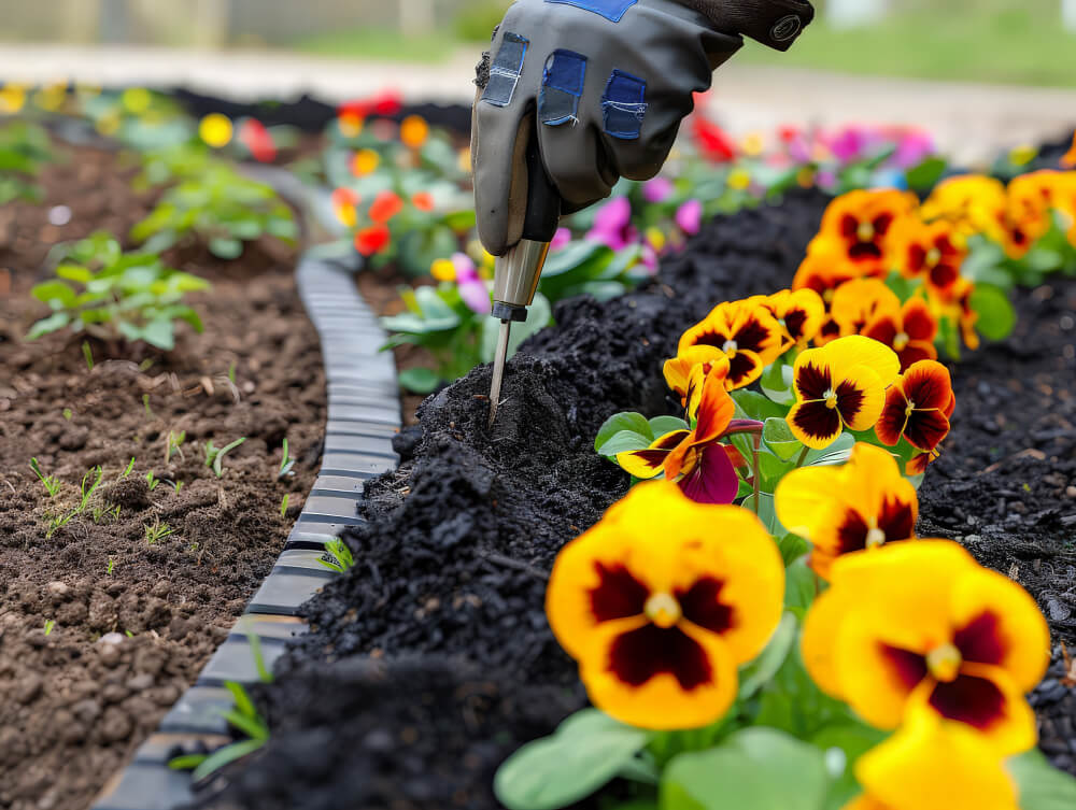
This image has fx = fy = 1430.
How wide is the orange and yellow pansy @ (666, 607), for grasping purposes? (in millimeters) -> 62
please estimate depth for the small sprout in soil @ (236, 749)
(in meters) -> 0.424
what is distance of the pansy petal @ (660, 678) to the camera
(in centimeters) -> 39.5
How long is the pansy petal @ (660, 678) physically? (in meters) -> 0.043
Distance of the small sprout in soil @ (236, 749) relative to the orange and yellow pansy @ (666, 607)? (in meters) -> 0.135
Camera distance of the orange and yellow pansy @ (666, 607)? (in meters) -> 0.402
